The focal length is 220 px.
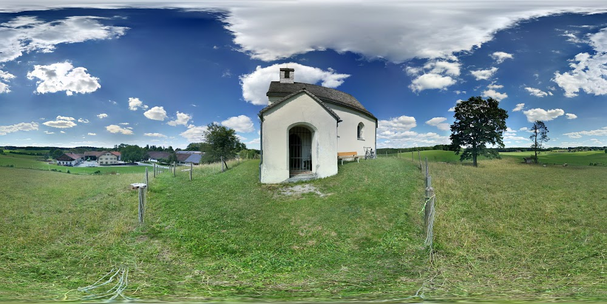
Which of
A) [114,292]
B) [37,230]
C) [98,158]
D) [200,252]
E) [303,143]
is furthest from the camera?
[303,143]

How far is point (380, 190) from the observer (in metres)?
5.71

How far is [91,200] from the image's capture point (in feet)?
16.4

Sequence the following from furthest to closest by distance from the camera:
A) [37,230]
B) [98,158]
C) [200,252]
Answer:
[98,158] → [37,230] → [200,252]

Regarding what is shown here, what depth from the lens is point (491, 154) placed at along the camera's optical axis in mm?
7898

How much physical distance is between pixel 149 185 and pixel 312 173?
498 centimetres

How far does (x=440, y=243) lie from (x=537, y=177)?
21.7 feet

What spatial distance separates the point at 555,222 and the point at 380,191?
303 cm

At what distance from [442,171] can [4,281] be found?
9187 mm

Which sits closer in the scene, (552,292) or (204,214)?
(552,292)

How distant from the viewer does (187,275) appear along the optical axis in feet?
7.38

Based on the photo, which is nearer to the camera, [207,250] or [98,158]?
[207,250]

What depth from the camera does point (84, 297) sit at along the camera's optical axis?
65.2 inches

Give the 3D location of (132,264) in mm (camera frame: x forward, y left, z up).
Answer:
(2516, 1941, -1272)

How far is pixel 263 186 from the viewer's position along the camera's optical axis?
6.57 metres

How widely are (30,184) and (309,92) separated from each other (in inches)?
298

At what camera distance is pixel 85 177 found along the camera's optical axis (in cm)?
604

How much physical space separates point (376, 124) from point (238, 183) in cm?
1395

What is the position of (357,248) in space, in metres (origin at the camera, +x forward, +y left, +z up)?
(3.16, -0.77, -1.38)

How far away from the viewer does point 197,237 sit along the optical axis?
3.38 m

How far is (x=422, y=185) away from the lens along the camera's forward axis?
5.84 meters

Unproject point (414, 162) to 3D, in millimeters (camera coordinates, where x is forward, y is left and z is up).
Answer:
(9234, -4643, -443)

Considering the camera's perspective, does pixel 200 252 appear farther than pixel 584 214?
No
